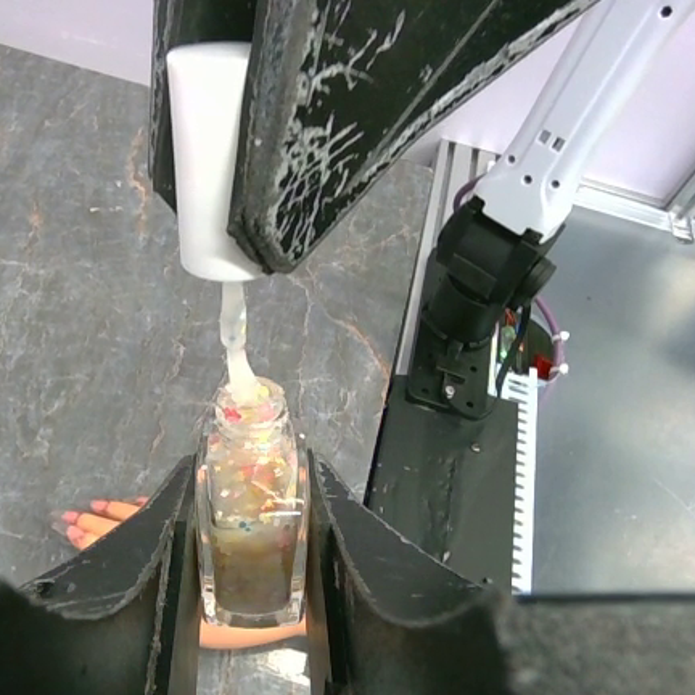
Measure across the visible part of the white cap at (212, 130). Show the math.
True size ≈ 3.2 cm
Endpoints: (207, 44), (222, 282)
Apparent size = √((222 − 207)² + (282 − 44)²) = 238 px
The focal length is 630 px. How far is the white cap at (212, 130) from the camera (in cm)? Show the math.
Depth = focal length × true size ÷ apparent size = 630 × 3.2 ÷ 238 = 8.5 cm
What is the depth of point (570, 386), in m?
0.575
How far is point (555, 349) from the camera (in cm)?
59.1
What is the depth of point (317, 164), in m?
0.085
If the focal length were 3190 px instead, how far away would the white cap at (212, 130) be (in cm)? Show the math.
Depth = focal length × true size ÷ apparent size = 3190 × 3.2 ÷ 238 = 42.9 cm
